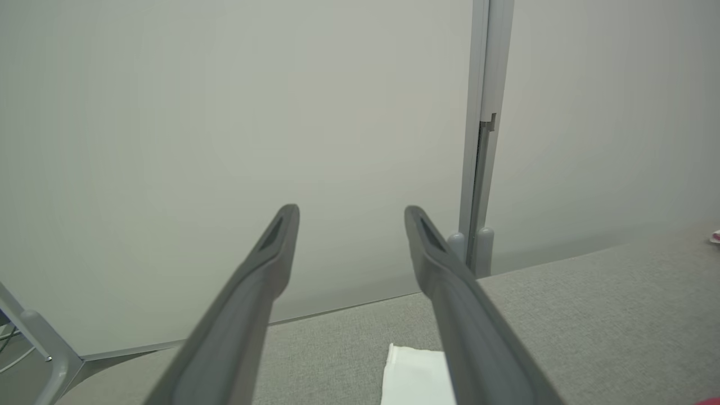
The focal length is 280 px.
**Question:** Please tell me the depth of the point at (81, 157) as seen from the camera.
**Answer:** 47.9 cm

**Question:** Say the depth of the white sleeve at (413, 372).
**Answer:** 26.2 cm

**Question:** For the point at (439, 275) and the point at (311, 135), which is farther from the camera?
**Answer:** The point at (311, 135)

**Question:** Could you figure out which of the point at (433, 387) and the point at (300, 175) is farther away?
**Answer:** The point at (300, 175)

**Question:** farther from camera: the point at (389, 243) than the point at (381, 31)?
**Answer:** Yes

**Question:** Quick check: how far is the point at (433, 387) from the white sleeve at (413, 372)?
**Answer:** 2.3 cm

